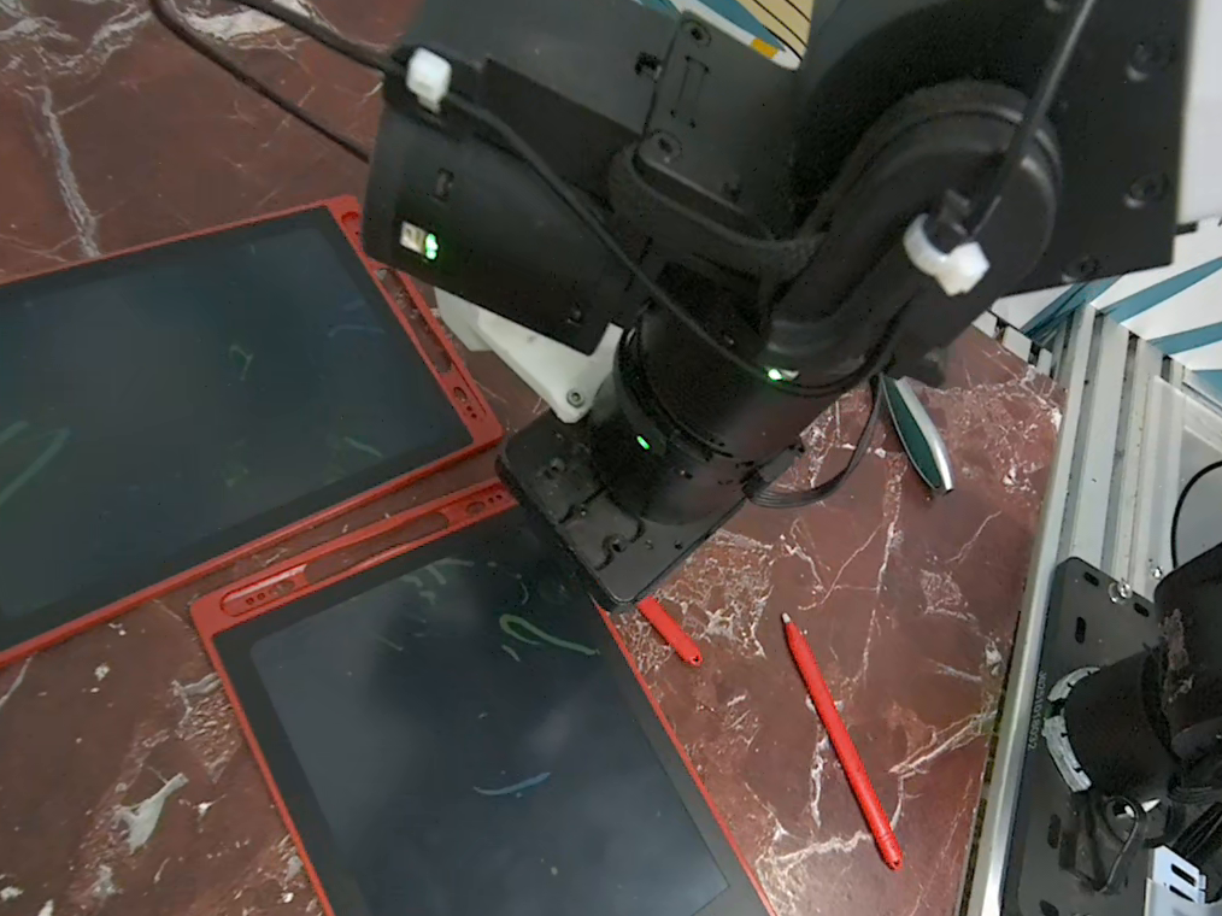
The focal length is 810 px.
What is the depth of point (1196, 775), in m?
0.336
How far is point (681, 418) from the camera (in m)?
0.224
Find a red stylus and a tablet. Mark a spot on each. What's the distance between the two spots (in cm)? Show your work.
Red stylus: at (804, 658), depth ≈ 39.0 cm
Tablet: at (88, 427), depth ≈ 31.9 cm
Difference in the image plane ≈ 30.7 cm
Depth difference = 39.0 - 31.9 = 7.1 cm
Distance = √(difference in the image plane² + depth difference²) = √(30.7² + 7.1²) = 31.5 cm
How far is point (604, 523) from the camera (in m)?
0.276
